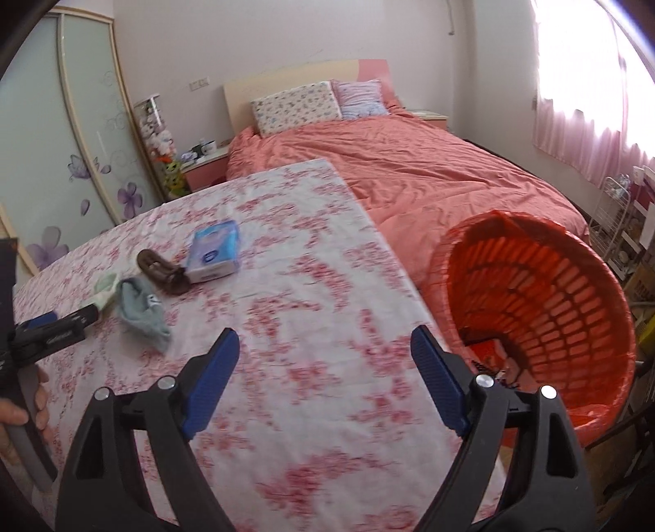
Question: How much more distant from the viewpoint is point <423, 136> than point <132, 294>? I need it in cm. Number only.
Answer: 113.7

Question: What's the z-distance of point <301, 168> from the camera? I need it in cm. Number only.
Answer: 40.9

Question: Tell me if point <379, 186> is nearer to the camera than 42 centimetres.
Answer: no

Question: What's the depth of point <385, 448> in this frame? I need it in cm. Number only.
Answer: 11.1

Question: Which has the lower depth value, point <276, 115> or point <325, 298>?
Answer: point <325, 298>

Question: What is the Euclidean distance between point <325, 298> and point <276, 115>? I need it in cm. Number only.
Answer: 194.5

